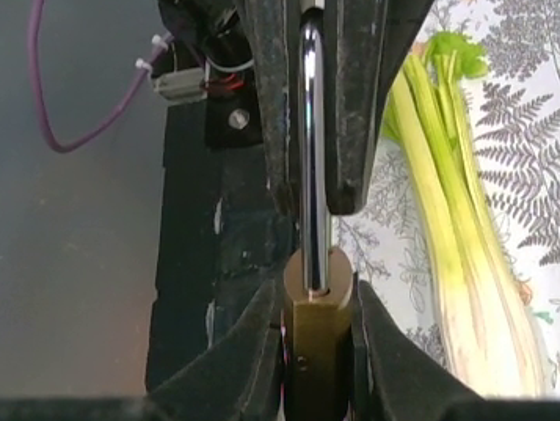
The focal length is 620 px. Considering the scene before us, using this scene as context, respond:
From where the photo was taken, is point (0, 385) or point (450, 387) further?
point (0, 385)

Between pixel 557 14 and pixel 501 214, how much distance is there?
0.18m

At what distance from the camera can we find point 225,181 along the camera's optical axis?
0.54 m

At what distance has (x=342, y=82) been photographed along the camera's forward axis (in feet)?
0.31

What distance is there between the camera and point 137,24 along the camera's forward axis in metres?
0.65

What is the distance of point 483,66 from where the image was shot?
482mm

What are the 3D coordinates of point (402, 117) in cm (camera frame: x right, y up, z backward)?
(9.2, 7.0, -46.0)

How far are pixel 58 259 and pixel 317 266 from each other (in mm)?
509

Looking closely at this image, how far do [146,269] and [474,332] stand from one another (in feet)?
0.92

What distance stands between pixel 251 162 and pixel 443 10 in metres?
0.21

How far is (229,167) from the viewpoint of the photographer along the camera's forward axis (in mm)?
539

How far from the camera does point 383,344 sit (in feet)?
0.33

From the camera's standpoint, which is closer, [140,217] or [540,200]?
[540,200]

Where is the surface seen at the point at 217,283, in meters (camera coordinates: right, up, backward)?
(-0.050, -0.058, -0.500)

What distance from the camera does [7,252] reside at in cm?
59.6

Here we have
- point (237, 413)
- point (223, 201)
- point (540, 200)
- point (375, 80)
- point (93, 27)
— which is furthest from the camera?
point (93, 27)

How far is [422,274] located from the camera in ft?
1.45

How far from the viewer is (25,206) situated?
0.61 m

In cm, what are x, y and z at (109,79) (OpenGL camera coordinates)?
(-17.1, 13.2, -63.4)

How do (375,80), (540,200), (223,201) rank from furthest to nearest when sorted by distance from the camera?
(223,201)
(540,200)
(375,80)

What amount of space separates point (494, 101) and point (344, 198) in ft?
1.35

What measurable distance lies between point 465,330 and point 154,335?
0.822 feet

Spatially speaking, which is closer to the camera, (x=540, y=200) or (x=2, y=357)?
(x=540, y=200)
